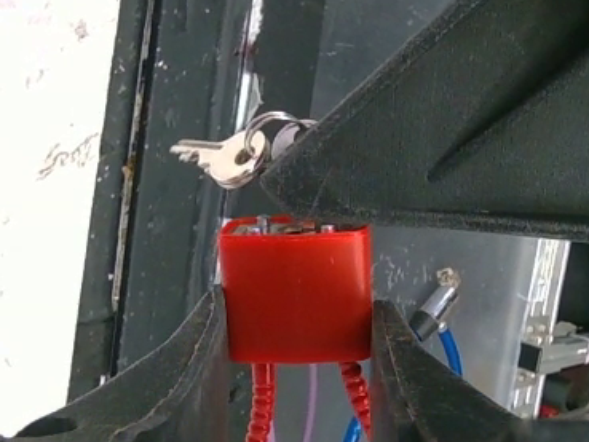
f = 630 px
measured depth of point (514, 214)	12.2 centimeters
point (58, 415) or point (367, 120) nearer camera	point (58, 415)
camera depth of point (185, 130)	39.3 centimeters
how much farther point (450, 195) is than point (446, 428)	5.2 centimeters
